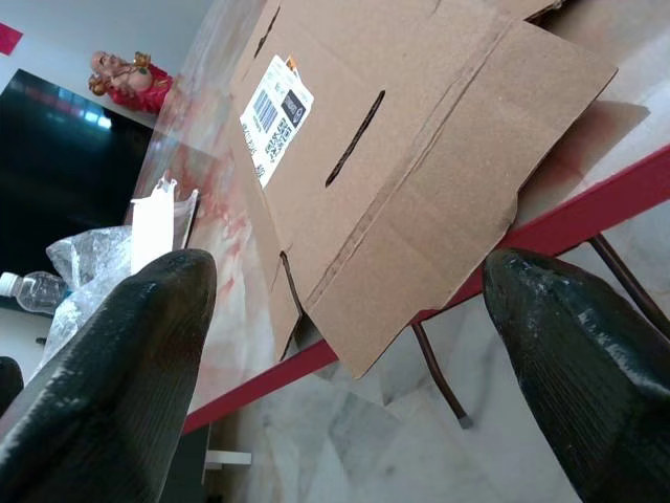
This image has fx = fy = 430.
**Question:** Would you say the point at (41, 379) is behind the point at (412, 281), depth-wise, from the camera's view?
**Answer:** no

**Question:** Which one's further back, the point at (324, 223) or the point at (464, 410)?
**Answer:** Depth comparison of the point at (324, 223) and the point at (464, 410): the farther is the point at (464, 410).

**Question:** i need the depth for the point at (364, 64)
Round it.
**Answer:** Relative to the camera, the point at (364, 64) sits at a depth of 15 cm.

